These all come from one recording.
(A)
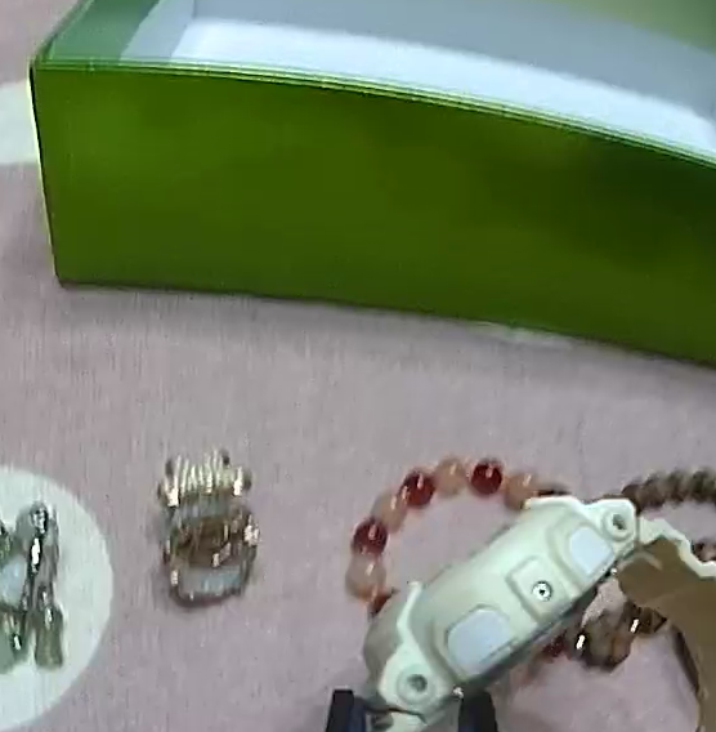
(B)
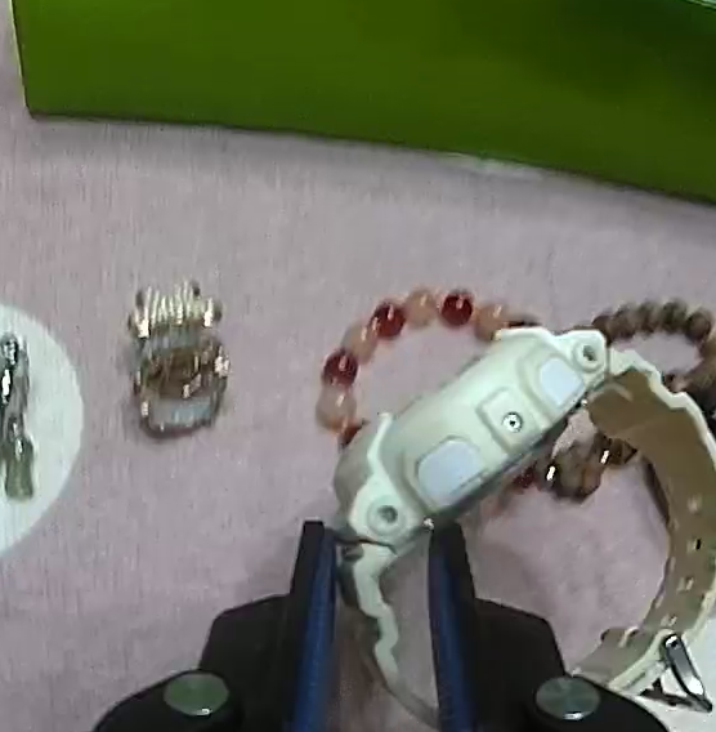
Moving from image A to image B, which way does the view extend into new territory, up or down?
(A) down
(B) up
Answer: A
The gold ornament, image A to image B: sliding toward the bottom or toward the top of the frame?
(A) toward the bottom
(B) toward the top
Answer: B
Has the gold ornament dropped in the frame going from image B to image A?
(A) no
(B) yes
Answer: B
